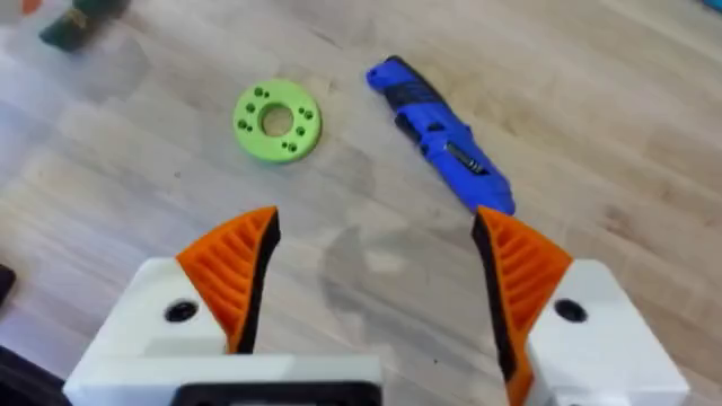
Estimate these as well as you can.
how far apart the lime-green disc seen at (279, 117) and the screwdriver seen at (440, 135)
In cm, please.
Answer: Approx. 17.4 cm.
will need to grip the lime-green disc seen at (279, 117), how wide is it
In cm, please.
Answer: Approx. 9.1 cm.
